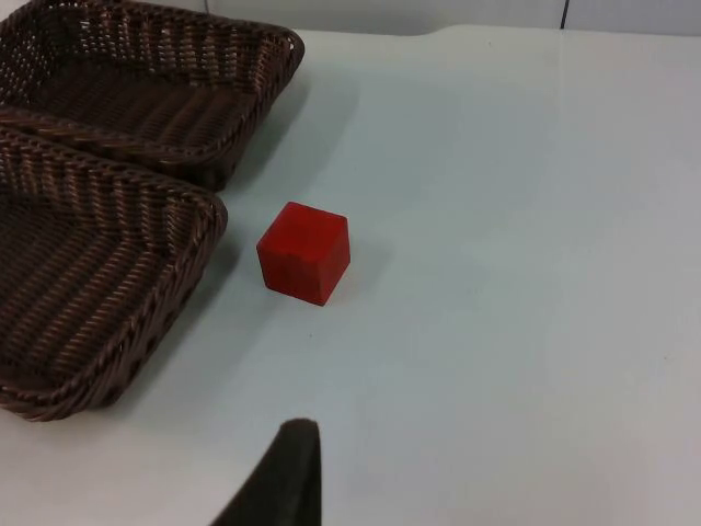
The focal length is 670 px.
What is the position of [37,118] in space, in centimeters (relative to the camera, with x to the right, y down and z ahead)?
(-24.7, -13.0, 53.5)

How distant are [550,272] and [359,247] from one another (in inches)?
5.73

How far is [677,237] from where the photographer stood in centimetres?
51.6

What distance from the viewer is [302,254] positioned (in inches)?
18.04

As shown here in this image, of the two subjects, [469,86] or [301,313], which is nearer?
[301,313]

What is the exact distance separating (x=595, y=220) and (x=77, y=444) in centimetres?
41.1

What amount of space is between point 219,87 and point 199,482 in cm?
39.2

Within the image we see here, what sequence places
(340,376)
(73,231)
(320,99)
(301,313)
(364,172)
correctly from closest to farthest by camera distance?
(340,376) → (301,313) → (73,231) → (364,172) → (320,99)

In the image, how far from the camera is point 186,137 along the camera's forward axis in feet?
1.960

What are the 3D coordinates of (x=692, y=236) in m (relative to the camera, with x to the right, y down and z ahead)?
(0.263, -0.035, 0.516)

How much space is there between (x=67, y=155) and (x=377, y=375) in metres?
0.291

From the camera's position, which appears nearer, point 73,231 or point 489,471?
point 489,471

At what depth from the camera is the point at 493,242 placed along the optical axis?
1.711ft

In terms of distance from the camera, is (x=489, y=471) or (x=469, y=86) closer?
(x=489, y=471)

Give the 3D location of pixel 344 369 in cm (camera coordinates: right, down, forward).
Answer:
(-0.3, 6.0, 45.4)

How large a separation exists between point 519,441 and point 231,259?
0.833 ft

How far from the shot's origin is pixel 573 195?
1.807 feet

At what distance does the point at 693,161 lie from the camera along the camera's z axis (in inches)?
22.44

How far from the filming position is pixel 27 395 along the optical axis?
38.2 centimetres

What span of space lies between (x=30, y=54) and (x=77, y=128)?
0.184 metres

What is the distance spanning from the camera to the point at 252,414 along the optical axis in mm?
435

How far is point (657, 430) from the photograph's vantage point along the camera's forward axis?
0.415 meters

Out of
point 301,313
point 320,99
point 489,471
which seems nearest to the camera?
point 489,471
